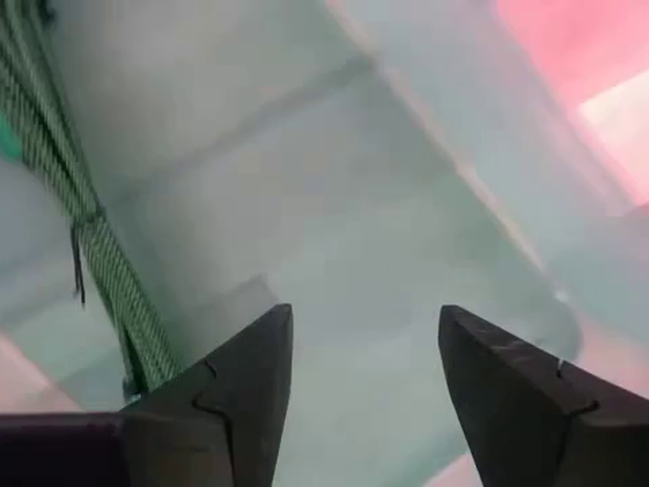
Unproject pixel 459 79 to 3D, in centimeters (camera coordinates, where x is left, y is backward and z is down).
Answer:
(-4.5, -14.6, -5.5)

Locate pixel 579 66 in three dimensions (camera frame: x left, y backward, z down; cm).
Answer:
(-8.6, -14.7, -6.0)

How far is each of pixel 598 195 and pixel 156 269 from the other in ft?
0.52

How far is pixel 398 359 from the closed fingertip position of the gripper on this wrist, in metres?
0.06

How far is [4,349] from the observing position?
16.0 centimetres

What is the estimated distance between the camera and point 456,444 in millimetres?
168

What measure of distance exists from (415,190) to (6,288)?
14.9 cm

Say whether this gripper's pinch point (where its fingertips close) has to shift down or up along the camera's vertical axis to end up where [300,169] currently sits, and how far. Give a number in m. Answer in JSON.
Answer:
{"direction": "up", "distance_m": 0.045}

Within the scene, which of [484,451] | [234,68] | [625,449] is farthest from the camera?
[234,68]

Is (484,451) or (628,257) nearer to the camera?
(484,451)

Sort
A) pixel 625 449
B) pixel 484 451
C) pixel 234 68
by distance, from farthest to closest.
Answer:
pixel 234 68 → pixel 484 451 → pixel 625 449

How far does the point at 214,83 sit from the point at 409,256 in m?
0.09

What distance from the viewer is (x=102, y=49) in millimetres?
143

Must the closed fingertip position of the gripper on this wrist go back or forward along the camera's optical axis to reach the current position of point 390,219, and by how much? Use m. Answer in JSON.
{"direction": "forward", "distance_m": 0.044}

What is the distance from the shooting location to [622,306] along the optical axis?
0.525ft

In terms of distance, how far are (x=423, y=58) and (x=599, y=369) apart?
0.13 metres

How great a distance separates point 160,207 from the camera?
15.2 cm

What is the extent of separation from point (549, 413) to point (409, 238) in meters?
0.10

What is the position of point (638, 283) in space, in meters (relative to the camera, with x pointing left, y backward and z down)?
(-0.116, -0.159, 0.015)

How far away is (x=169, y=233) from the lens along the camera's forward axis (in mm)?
153

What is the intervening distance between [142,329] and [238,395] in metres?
0.09

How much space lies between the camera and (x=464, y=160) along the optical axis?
0.494 feet

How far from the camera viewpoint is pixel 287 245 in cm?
15.5

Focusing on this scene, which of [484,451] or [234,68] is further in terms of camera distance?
[234,68]

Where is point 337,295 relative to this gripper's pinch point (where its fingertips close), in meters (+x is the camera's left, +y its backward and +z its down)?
(0.006, -0.049, -0.001)

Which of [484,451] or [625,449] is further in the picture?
[484,451]

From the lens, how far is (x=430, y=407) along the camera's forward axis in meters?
0.17
